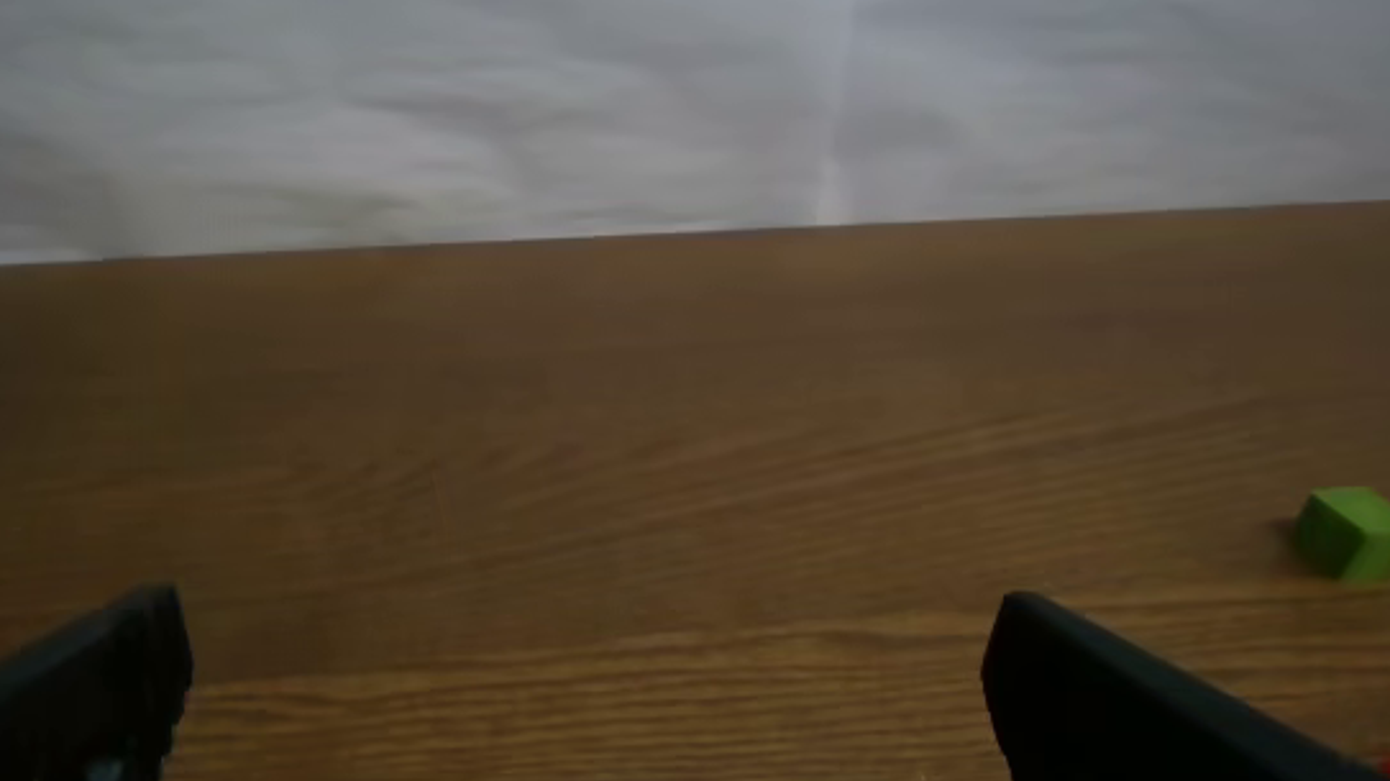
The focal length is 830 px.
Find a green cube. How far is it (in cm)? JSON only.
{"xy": [1358, 531], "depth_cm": 32.7}
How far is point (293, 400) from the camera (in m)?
0.46
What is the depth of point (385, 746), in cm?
27.5
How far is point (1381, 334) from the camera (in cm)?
50.8
